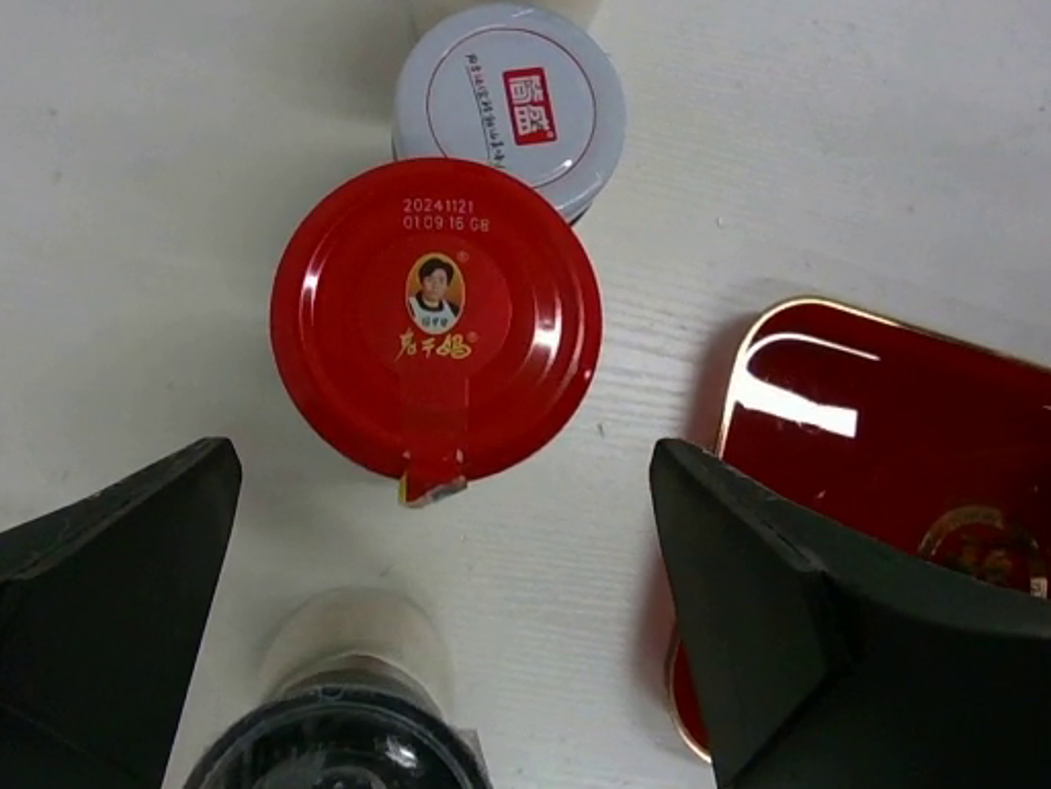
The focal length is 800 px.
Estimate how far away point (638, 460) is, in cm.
29.5
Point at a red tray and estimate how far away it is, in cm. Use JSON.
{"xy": [884, 425], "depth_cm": 30.4}
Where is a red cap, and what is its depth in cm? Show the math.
Pixel: (437, 298)
Edges: (320, 204), (551, 436)
Size in pixels = √((551 − 320)² + (436 − 204)²) = 327 px
Real size ≈ 6.4 cm
Depth = focal length × real size ÷ size in pixels = 800 × 6.4 ÷ 327 = 15.7 cm
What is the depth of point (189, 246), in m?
0.287
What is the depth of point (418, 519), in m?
0.284
